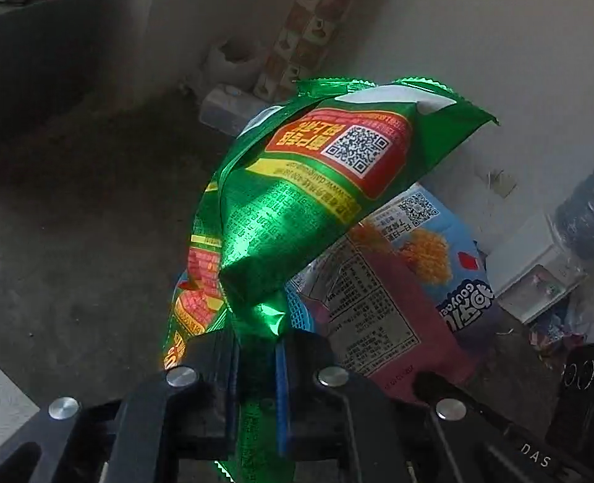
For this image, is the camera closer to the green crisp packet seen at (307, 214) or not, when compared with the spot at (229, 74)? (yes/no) Yes
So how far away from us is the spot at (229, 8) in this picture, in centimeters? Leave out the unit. 123.7
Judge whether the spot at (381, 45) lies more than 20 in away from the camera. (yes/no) Yes
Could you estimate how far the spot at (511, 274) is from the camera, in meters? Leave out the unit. 1.297
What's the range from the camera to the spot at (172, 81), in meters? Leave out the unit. 1.267
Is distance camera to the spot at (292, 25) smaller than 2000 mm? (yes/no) Yes
